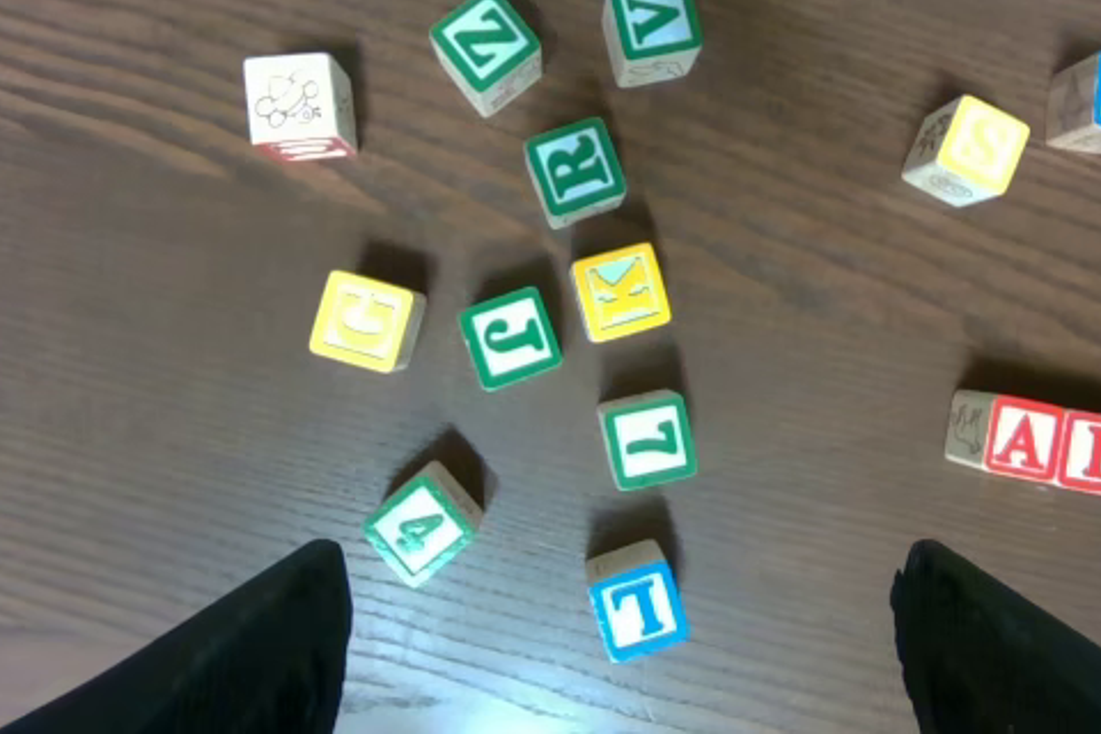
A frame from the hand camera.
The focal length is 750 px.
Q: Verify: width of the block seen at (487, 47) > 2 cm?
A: yes
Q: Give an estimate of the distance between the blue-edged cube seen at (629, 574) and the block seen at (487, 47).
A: 19.6 cm
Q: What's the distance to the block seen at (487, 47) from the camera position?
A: 26.6 cm
